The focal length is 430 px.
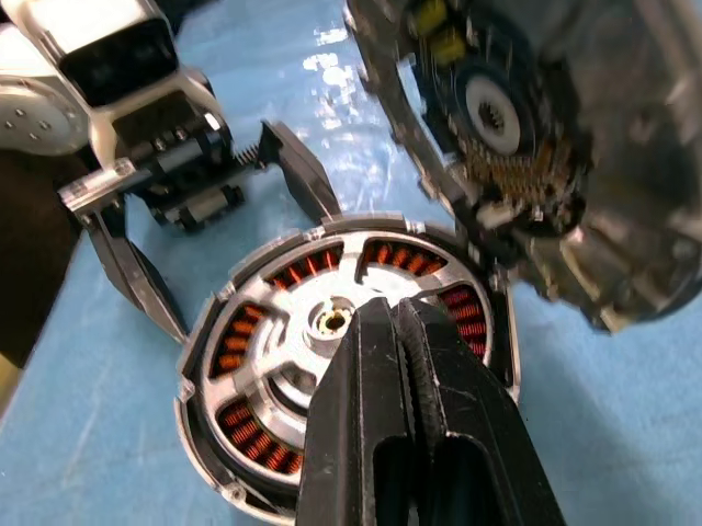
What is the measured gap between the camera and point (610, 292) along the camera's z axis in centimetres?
8.1

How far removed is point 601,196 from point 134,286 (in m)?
0.17

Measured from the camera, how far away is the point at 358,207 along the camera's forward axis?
22.0 cm

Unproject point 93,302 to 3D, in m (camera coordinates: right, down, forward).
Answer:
(-0.126, 0.018, 0.214)

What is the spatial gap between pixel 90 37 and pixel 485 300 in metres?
0.16

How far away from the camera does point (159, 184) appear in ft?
0.69

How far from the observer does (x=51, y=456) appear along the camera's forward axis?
0.521ft

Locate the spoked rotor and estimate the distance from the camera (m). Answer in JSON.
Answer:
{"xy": [330, 330], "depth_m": 0.131}

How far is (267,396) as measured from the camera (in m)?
0.12

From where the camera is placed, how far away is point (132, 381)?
0.574ft

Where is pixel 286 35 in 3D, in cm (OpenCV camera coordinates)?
(-6.1, -24.2, 44.8)

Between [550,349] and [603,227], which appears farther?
[550,349]

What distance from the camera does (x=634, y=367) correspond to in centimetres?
12.8

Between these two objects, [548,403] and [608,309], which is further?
[548,403]

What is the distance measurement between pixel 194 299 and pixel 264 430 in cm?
10.0

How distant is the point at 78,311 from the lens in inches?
8.33

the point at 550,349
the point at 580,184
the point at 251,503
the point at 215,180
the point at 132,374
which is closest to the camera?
the point at 580,184

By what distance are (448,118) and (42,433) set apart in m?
0.19
